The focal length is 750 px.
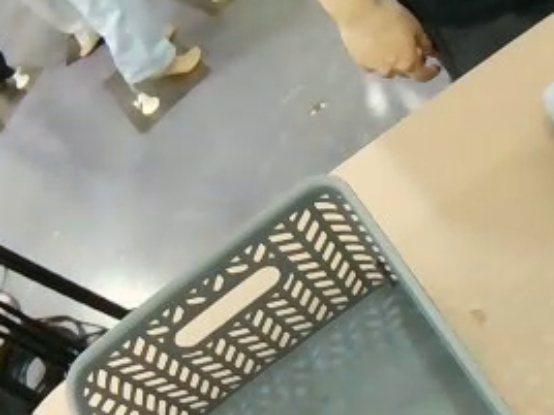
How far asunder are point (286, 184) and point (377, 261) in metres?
1.393

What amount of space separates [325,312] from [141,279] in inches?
59.19

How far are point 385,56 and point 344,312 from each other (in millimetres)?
380

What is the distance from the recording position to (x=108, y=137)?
2.385 meters

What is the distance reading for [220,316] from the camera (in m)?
0.492

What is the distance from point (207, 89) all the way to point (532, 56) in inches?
68.33

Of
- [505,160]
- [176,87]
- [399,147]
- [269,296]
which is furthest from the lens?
[176,87]

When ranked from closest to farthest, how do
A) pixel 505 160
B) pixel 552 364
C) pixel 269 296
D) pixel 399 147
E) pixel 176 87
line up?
pixel 552 364
pixel 269 296
pixel 505 160
pixel 399 147
pixel 176 87

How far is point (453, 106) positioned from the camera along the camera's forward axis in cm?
59.6

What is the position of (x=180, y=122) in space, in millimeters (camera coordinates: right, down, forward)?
(-292, -255, 2233)

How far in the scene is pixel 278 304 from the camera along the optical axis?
0.505 metres

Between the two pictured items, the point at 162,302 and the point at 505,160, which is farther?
the point at 505,160

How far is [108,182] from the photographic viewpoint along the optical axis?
7.432 ft

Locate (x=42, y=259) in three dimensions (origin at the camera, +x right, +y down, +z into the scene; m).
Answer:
(-0.730, 0.143, 2.243)

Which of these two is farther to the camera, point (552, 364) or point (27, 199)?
point (27, 199)

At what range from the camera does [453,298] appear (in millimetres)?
507

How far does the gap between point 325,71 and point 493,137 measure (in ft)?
4.981

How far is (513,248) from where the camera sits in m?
0.504

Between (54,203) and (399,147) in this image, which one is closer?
(399,147)

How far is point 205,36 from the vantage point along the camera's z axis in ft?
7.905

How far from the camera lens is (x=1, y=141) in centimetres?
274.1

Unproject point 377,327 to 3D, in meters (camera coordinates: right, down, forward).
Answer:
(0.070, 0.084, 0.518)

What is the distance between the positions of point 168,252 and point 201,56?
2.307ft
